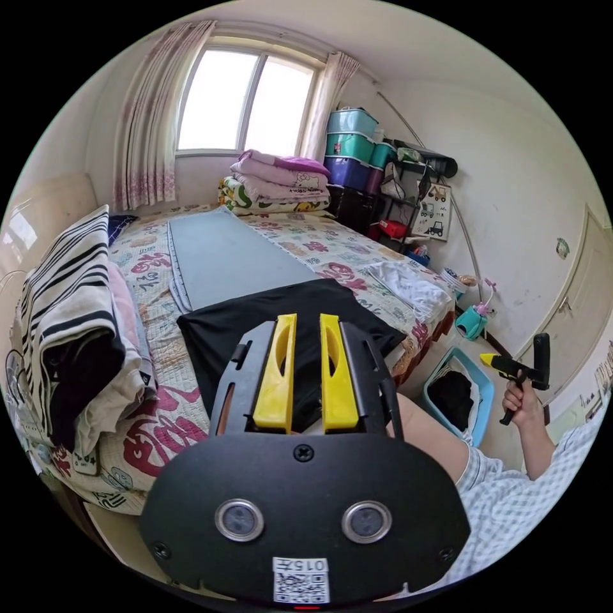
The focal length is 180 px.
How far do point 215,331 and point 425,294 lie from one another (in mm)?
1016

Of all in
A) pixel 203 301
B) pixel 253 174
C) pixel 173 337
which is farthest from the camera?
pixel 253 174

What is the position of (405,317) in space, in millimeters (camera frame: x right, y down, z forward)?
(438, 23, 737)

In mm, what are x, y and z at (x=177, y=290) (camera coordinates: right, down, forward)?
(-494, -83, 574)

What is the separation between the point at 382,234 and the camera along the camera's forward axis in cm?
226.0

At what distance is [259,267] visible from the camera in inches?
29.93

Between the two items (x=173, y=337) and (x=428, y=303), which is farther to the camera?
(x=428, y=303)

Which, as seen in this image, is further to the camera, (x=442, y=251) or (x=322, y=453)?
(x=442, y=251)

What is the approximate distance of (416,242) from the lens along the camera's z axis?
2.15 metres

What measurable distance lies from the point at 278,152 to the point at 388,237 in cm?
197.8

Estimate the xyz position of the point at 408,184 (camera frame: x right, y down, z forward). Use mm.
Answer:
(1478, -1883, 1984)

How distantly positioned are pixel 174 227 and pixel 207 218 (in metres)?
0.32

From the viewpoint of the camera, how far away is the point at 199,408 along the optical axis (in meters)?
0.32

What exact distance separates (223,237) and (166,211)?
137.3cm

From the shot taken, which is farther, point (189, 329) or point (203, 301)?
point (203, 301)

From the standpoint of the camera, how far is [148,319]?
0.46 metres

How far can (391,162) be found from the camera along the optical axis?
177.8 cm

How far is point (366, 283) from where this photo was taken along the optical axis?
882 mm

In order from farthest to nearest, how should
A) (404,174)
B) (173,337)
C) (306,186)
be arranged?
(404,174), (306,186), (173,337)

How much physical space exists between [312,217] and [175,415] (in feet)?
6.31

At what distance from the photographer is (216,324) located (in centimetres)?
45.5

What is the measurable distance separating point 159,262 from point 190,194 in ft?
5.02

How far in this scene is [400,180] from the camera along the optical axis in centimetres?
200.6
